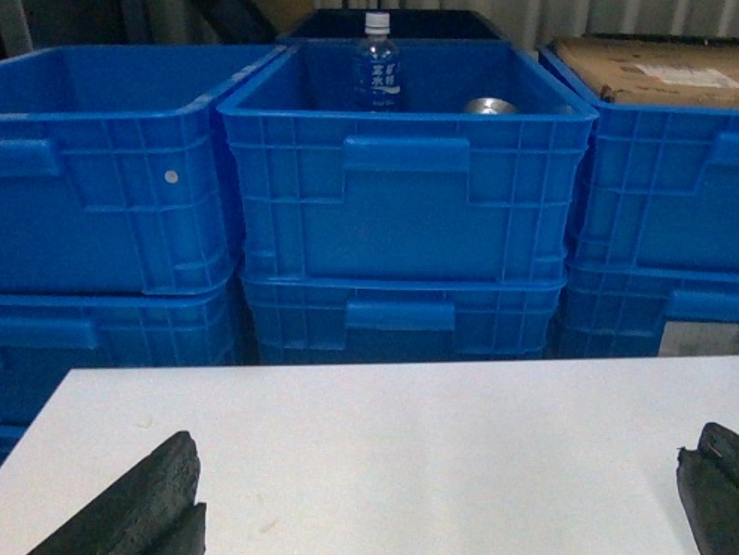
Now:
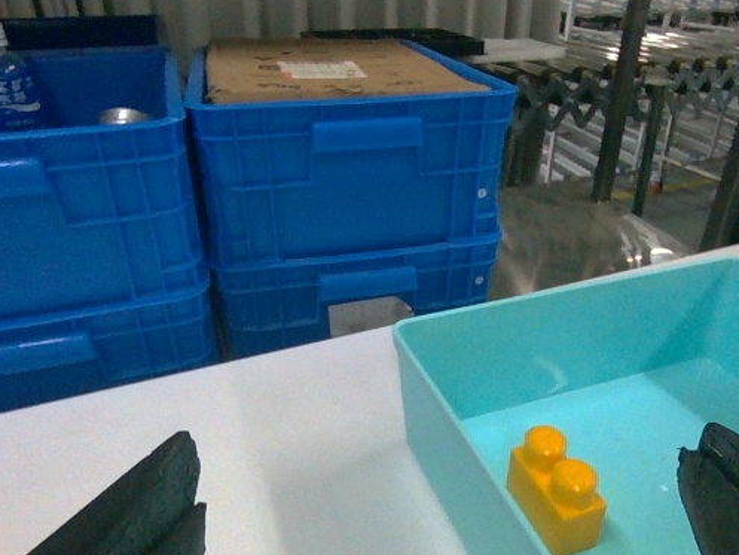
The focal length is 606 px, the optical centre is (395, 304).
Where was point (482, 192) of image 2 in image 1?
out of view
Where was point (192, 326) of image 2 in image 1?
[542, 317]
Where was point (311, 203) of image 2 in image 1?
[685, 213]
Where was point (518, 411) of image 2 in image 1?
out of view
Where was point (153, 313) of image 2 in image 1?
[513, 298]
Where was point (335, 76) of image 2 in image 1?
[708, 84]
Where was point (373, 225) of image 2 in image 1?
out of view
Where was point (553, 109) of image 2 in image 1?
out of view
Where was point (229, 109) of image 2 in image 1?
[637, 110]
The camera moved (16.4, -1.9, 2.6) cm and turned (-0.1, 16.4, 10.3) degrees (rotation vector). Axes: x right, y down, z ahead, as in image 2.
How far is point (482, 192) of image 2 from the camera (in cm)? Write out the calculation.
Match in image 1: out of view, so can't triangulate
Depth: about 63.7 cm
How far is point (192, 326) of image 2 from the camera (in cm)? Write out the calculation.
Match in image 1: (542, 317)
Lens distortion: small
Without the rotation = (542, 317) rotated by (0.1, -16.4, -10.3) degrees = (367, 305)
Parallax in x = 367 - 192 = 175 px
Pixels from centre = 367 - 395 = -28 px
Depth = (focal length * move right - pixels from centre * move ahead) / parallax = (606 * 16.4 - (-28) * 2.6) / 175 = (9938.4 - (-72.8)) / 175 = 10011.2 / 175 = 57.2 cm
